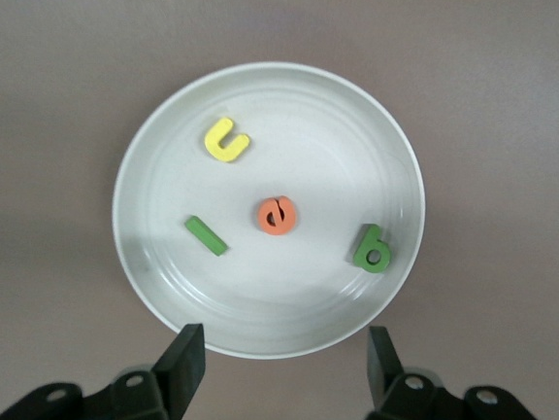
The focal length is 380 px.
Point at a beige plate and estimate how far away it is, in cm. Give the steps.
Pixel: (269, 87)
Endpoints: (113, 210), (424, 210)
Size in pixels = 424 − 113 = 311 px
Real size ≈ 19.8 cm
Depth = focal length × real size / size in pixels = 380 × 19.8 / 311 = 24.2 cm
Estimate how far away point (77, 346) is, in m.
0.271
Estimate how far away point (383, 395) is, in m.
0.118
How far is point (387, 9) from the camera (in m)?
0.240
